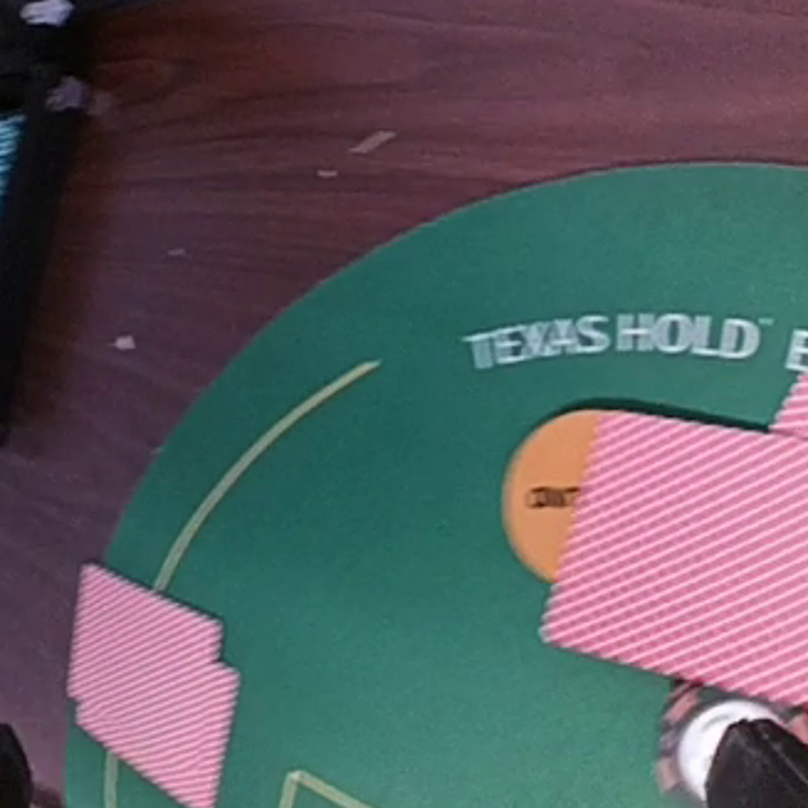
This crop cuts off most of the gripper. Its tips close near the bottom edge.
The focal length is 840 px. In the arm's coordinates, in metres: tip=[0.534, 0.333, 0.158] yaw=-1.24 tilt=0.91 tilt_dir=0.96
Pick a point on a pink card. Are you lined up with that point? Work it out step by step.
Pink card: at (735, 557)
Where the gripper would land if lowered vertically: (670, 667)
Offset right in the image ≈ 0.017 m
Offset up in the image ≈ 0.027 m
Image right, in the arm's axes = (cos(yaw), sin(yaw)) = (cos(-1.24), sin(-1.24)) = (0.325, -0.946)
Image up, in the arm's axes = (-sin(yaw), cos(yaw)) = (0.946, 0.325)
Move = offset right * image right + offset up * image up = 0.017 * (0.325, -0.946) + 0.027 * (0.946, 0.325) = (0.031, -0.007) m
New position = tip + move = (0.534, 0.333) + (0.031, -0.007) = (0.565, 0.326) m
Length of the move = sqrt(0.031^2 + (-0.007)^2) = 0.032 m
Lined up (within 0.02 m)? 0.032 >= 0.02, so no
